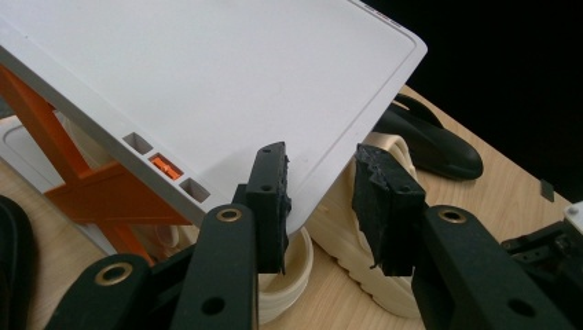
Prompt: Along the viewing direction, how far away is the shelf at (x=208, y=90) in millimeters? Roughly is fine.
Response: Depth: 136 mm.

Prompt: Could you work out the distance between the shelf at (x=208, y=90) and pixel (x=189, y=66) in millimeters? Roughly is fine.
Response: Approximately 17 mm.

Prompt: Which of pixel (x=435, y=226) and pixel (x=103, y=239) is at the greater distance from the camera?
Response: Pixel (x=103, y=239) sits farther back.

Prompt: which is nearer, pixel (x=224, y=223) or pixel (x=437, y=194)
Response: Pixel (x=224, y=223) is closer to the camera.

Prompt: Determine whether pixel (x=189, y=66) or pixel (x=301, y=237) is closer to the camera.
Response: Pixel (x=189, y=66) is closest.

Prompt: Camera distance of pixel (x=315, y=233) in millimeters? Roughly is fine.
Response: Approximately 279 mm.

